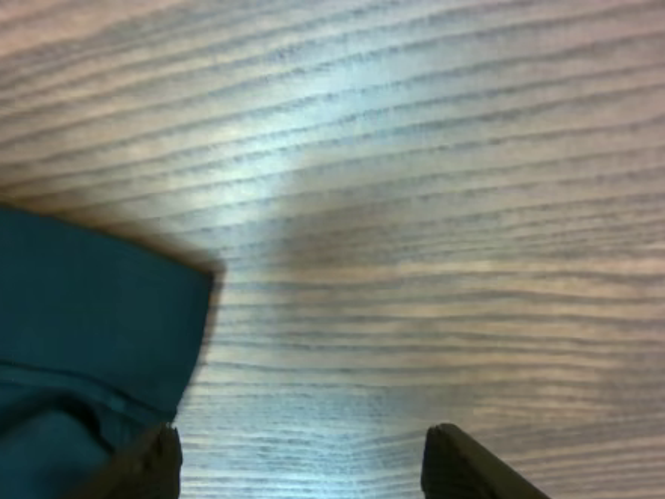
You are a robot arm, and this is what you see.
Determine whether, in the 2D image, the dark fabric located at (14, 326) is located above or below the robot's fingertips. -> above
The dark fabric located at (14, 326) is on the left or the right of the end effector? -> left
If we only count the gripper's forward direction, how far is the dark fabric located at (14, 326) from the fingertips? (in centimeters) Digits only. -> 10.8
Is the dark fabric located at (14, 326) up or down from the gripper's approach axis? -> down
